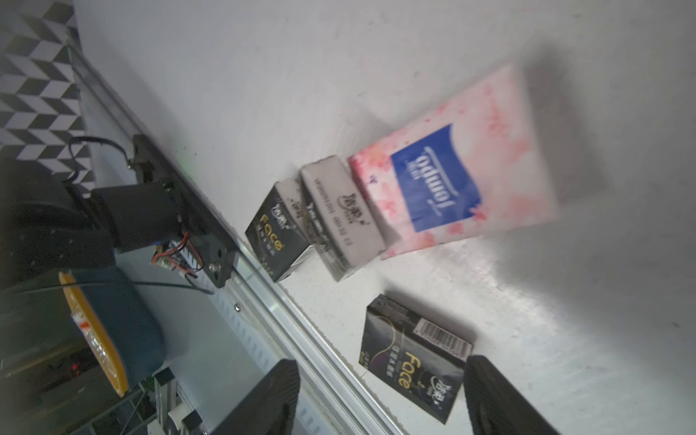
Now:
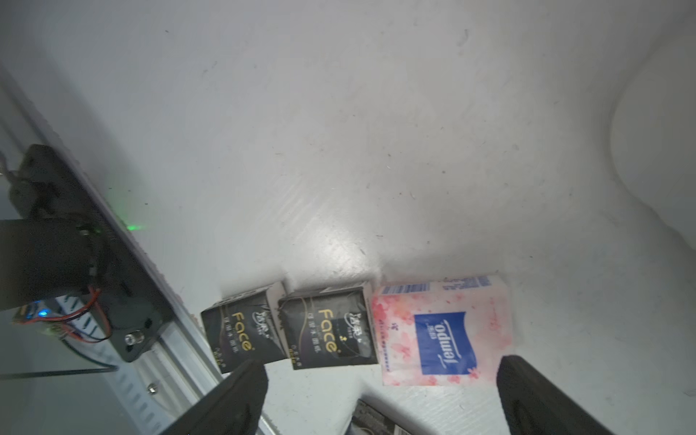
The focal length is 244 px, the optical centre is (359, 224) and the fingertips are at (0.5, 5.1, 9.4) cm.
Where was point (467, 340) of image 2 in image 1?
[461, 166]
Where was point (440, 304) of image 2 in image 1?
[418, 128]
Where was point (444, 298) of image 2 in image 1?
[422, 118]
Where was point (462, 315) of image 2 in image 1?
[447, 131]
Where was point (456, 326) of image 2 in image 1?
[442, 150]
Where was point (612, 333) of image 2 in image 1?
out of view
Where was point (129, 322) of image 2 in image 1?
[211, 255]
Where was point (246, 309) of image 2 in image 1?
[267, 208]
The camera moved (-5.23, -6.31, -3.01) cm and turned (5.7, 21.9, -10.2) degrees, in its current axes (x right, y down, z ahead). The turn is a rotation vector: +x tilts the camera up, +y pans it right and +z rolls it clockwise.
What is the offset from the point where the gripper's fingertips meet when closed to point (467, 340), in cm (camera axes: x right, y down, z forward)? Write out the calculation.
Match in image 1: (461, 166)
Lens distortion: small
With the camera's turn undone = (461, 166) rotated by (-5.7, -21.9, 10.2) degrees = (368, 204)
Disparity in y = 204 - 340 = -136 px
Pixels from centre = 204 - 224 = -20 px
Depth = (focal length · move down - pixels from centre · move ahead) / disparity = (244 · (-6.31) - (-20) · (-3.01)) / (-136) = (-1539.64 - 60.2) / (-136) = -1599.84 / (-136) = 11.8 cm
Right of the camera ≈ 5.2 cm
Down from the camera ≈ 5.2 cm
Offset = (right, down, depth) - fingertips = (5.2, 5.2, 11.8) - (0.5, 5.1, 9.4) = (4.7, 0.1, 2.4) cm
Is that point where the fingertips would close? no
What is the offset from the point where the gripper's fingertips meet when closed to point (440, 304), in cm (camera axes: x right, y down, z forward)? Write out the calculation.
Match in image 1: (418, 128)
Lens distortion: small
With the camera's turn undone = (418, 128) rotated by (-5.7, -21.9, 10.2) degrees = (336, 161)
Disparity in y = 161 - 304 = -143 px
Pixels from centre = 161 - 224 = -63 px
Depth = (focal length · move down - pixels from centre · move ahead) / disparity = (244 · (-6.31) - (-63) · (-3.01)) / (-143) = (-1539.64 - 189.63) / (-143) = -1729.27 / (-143) = 12.1 cm
Right of the camera ≈ 4.0 cm
Down from the camera ≈ 3.7 cm
Offset = (right, down, depth) - fingertips = (4.0, 3.7, 12.1) - (0.5, 5.1, 9.4) = (3.5, -1.4, 2.7) cm
Is that point where the fingertips would close? no
